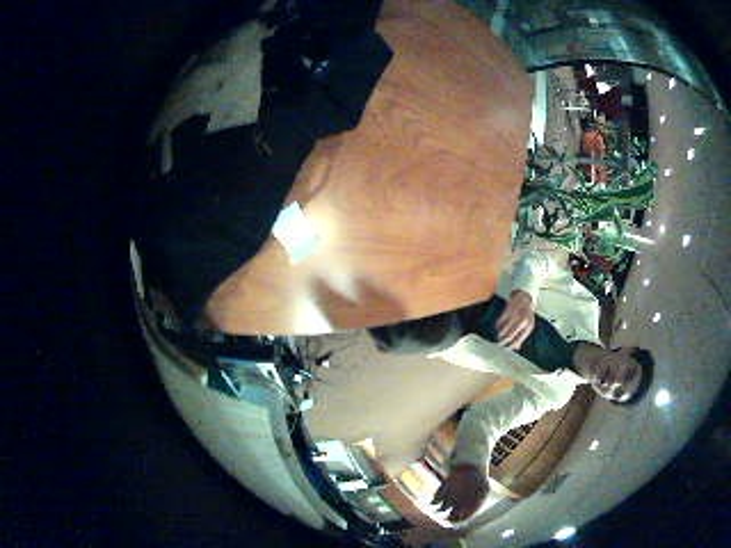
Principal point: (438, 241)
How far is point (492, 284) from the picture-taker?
401 millimetres

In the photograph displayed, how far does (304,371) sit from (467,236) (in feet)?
2.921

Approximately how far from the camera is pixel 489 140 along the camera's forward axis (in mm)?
272

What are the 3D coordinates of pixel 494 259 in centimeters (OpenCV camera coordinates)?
(12.7, 4.0, 37.4)

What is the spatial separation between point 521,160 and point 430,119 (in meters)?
0.254

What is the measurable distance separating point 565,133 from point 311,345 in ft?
15.150

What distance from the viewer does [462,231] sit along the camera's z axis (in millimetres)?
287

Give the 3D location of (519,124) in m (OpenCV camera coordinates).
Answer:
(0.183, -0.263, 0.315)

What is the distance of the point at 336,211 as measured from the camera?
16.4cm

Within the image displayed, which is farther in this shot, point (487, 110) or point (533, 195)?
point (533, 195)

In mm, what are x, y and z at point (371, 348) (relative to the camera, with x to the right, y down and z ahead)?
(-519, 826, 1139)

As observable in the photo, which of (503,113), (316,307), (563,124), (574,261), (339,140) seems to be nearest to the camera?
(339,140)

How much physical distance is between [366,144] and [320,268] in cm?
14.5

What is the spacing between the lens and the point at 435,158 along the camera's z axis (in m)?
0.219

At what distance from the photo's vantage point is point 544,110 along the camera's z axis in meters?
0.862

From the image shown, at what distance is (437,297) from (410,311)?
55 millimetres

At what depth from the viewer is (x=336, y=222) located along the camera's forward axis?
0.167 meters

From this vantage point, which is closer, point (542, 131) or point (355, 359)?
point (542, 131)

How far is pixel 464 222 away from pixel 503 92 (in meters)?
0.284

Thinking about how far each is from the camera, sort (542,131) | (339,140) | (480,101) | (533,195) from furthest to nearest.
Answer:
(542,131) > (533,195) > (480,101) > (339,140)

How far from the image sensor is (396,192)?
0.657 ft

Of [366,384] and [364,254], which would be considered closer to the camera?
[364,254]

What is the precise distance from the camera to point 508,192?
34.4 cm
